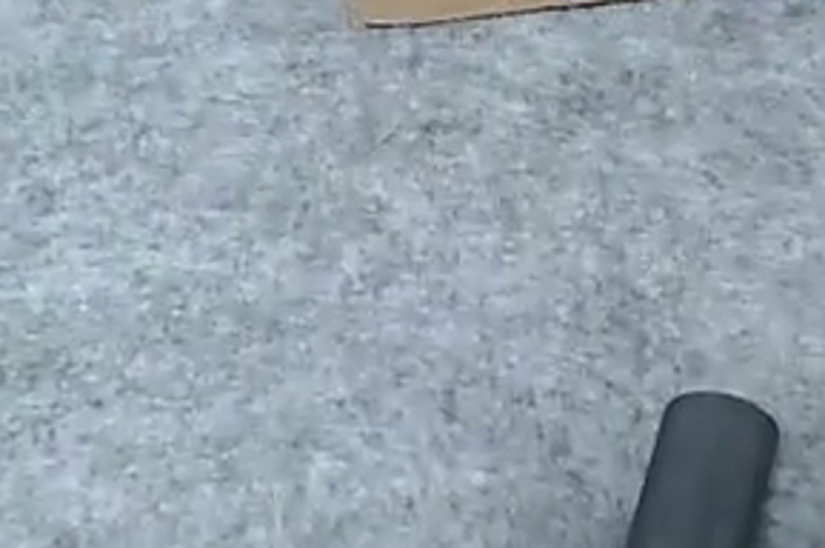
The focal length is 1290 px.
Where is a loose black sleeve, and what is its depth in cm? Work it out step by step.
Location: (700, 518)
Opposite edges: (639, 502), (754, 535)
Span in pixels = √((754 - 639)² + (535 - 502)²) = 120 px
Actual span ≈ 1.7 cm
Depth = focal length · actual span / span in pixels = 1290 · 1.7 / 120 = 18.3 cm
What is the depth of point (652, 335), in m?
0.217
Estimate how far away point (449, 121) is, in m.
0.244
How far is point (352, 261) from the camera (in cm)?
22.5
